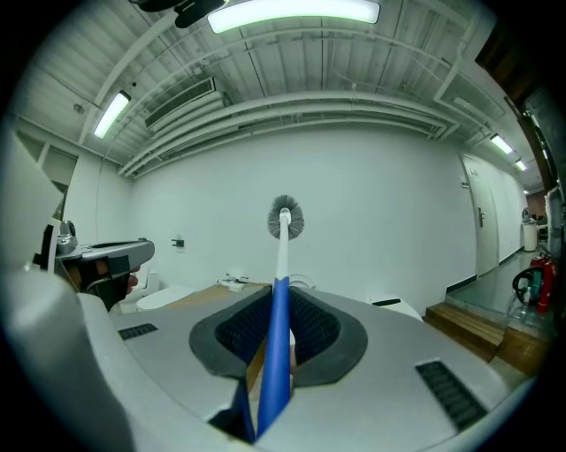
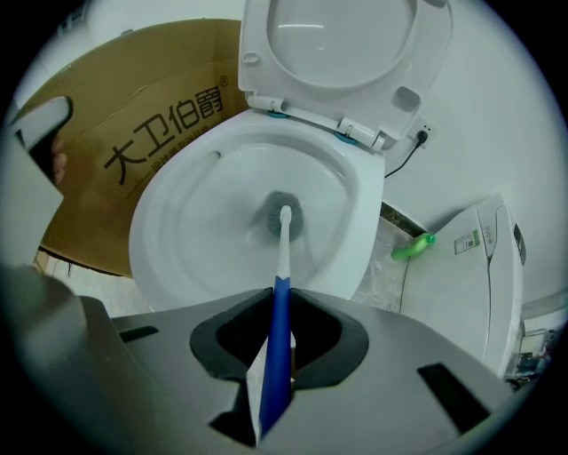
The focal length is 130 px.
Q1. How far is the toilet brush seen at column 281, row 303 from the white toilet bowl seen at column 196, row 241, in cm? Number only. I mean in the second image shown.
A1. 20.0

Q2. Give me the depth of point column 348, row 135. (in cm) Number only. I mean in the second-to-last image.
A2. 137.7

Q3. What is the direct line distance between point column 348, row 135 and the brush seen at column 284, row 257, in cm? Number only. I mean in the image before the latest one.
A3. 185.6

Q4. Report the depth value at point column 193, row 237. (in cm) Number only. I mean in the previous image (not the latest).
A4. 154.4

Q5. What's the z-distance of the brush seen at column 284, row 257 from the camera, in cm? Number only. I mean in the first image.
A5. 13.8

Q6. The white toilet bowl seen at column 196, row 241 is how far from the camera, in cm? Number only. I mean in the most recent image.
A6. 21.7

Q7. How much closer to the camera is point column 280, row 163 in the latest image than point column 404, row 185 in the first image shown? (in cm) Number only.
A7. 85.8

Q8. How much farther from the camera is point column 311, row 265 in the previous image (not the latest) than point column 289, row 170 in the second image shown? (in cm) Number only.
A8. 94.4

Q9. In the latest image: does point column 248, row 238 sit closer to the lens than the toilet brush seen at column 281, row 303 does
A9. No.

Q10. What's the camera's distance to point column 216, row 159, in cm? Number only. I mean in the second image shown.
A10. 25.9

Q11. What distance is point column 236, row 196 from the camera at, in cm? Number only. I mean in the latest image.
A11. 30.6

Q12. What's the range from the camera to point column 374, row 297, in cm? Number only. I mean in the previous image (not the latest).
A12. 101.5

